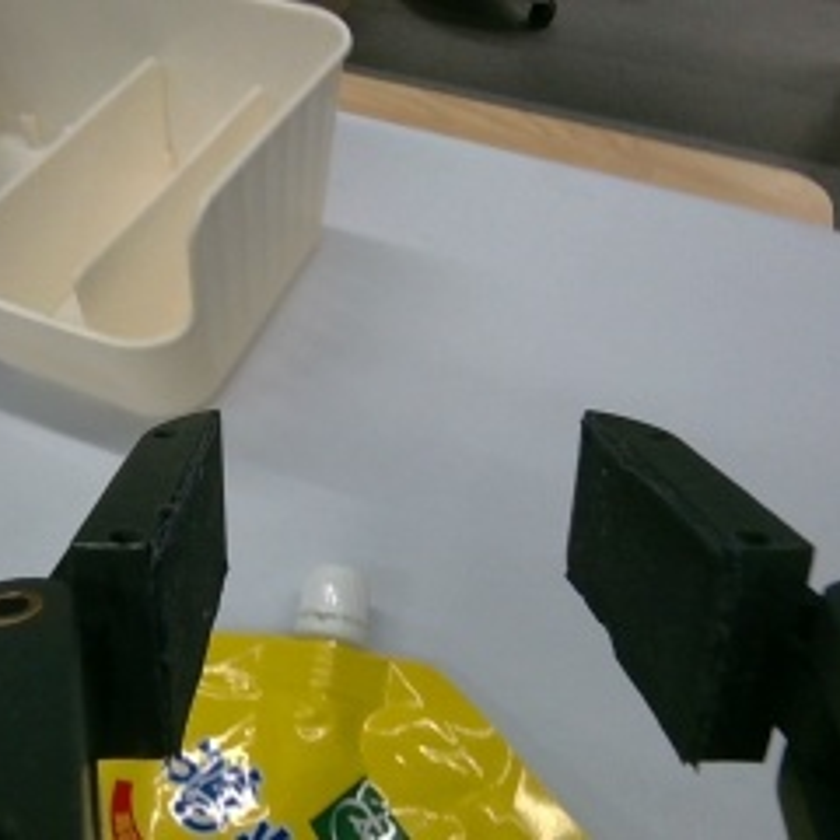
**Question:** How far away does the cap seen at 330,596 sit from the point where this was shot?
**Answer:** 21.2 centimetres or so.

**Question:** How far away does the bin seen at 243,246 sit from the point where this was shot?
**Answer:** 24.4 centimetres or so.

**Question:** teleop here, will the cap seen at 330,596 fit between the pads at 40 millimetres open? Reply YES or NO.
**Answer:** YES.

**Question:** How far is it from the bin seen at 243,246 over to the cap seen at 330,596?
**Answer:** Looks like 11.3 centimetres.

